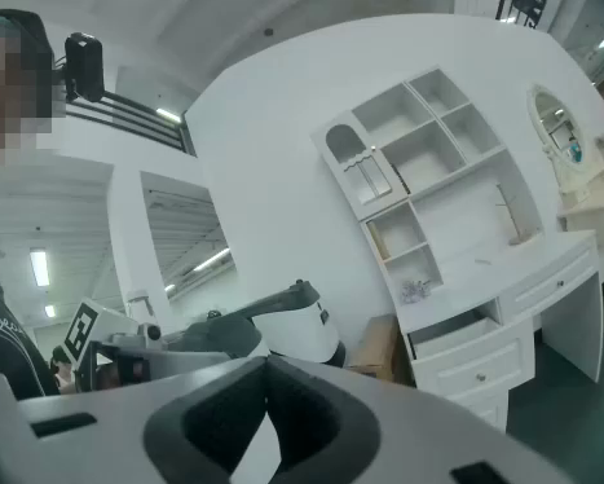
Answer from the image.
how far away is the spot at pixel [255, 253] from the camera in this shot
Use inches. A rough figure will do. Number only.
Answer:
66
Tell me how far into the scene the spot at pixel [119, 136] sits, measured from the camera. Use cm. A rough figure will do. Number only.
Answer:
113
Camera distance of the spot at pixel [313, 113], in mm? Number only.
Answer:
1460
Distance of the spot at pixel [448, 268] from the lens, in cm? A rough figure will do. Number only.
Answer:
112
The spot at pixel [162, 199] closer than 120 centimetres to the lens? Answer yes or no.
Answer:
No.
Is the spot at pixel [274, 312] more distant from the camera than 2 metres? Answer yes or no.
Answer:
No.
